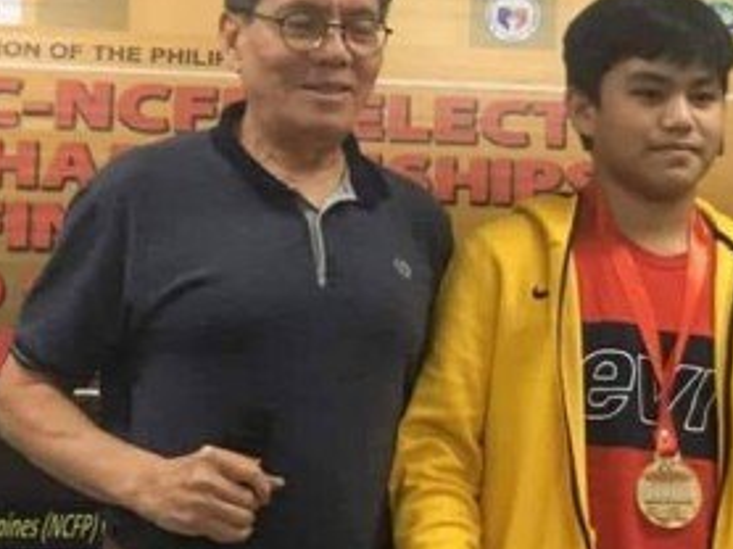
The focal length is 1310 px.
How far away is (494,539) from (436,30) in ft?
4.63

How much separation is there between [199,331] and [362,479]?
285 millimetres

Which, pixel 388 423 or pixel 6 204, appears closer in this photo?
pixel 388 423

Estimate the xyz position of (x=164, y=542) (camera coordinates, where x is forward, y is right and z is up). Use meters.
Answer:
(1.69, -0.26, -0.34)

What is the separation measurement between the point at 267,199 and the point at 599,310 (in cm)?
46

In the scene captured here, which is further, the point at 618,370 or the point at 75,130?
the point at 75,130

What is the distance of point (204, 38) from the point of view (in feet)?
9.06

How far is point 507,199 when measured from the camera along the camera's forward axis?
281 cm

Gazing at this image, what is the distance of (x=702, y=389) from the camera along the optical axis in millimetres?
1659

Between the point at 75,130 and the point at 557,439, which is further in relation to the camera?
the point at 75,130

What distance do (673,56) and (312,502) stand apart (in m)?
0.74

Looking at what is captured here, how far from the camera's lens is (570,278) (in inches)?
66.3

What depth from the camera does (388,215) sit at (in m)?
1.81

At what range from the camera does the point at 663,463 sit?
64.2 inches

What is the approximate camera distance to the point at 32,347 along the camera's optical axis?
175 centimetres

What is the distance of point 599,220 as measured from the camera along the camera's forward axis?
5.72ft

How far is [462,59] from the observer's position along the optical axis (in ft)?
9.14

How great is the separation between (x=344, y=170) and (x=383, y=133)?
0.99 m

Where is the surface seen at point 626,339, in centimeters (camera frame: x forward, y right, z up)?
(166, 33, -8)

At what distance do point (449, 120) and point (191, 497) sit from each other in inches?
55.4

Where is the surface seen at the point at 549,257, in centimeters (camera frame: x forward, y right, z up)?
(170, 24, 2)
